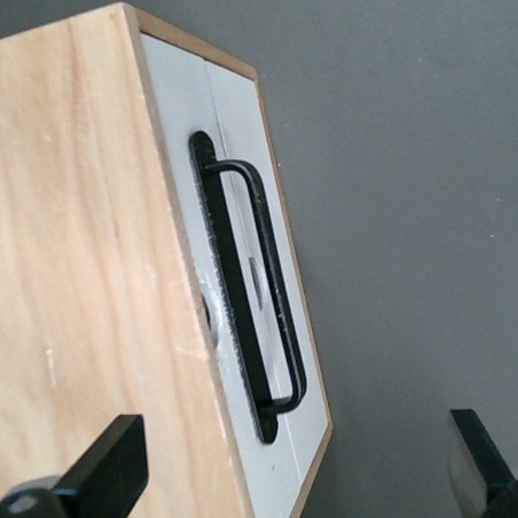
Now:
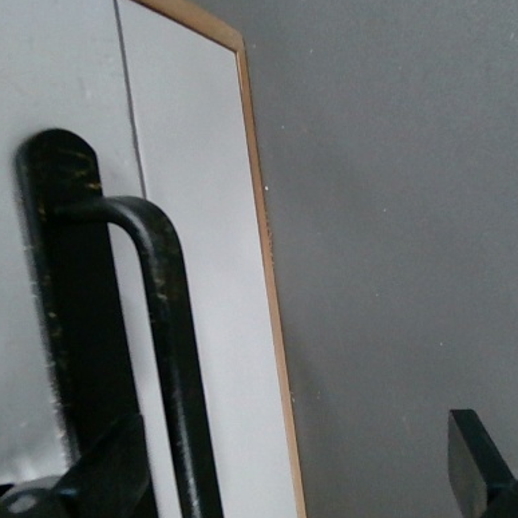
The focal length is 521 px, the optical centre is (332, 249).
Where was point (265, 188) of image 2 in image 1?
[278, 164]
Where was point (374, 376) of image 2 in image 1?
[358, 279]
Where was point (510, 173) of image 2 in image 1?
[429, 141]
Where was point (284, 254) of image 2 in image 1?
[294, 207]
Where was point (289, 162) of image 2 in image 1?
[292, 147]
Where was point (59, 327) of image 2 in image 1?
[212, 220]
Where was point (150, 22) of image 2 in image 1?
[218, 72]
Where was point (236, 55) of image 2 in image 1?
[254, 83]
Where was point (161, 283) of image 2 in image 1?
[257, 195]
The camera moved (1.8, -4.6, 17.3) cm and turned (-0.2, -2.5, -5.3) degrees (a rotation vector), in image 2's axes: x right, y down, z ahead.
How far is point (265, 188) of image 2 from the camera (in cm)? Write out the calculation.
Same point in image 1: (278, 164)
Lens distortion: small
Without the rotation = (278, 164) rotated by (0.2, 2.5, 5.3) degrees = (309, 159)
Parallax in x = 309 - 265 = 44 px
Pixels from centre = 309 - 332 = -23 px
Depth = (focal length · move right - pixels from centre · move ahead) / parallax = (521 · 1.8 - (-23) · 17.3) / 44 = (937.8 - (-397.9)) / 44 = 1335.7 / 44 = 30.4 cm
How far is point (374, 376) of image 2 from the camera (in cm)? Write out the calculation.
Same point in image 1: (358, 279)
Lens distortion: small
Without the rotation = (358, 279) rotated by (0.2, 2.5, 5.3) degrees = (378, 281)
Parallax in y = 281 - 376 = -95 px
Pixels from centre = 281 - 249 = 32 px
Depth = (focal length · move down - pixels from centre · move ahead) / parallax = (521 · (-4.6) - 32 · 17.3) / (-95) = (-2396.6 - 553.6) / (-95) = -2950.2 / (-95) = 31.1 cm
